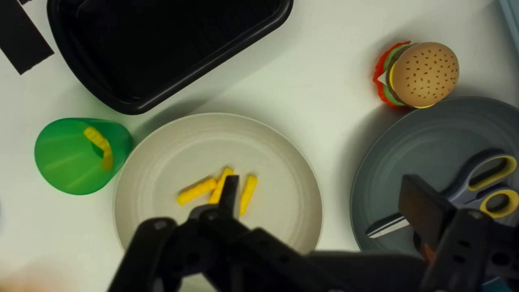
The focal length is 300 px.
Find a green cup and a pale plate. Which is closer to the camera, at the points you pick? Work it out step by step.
Green cup: at (64, 170), depth ≈ 31.6 cm
Pale plate: at (279, 162), depth ≈ 37.1 cm
Depths: 31.6 < 37.1
Answer: green cup
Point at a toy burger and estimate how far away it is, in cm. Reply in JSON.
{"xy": [425, 75], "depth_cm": 29.8}
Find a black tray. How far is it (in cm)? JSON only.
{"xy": [190, 77], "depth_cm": 33.0}
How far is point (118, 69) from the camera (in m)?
0.35
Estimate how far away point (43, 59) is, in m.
0.35
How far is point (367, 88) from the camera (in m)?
0.36
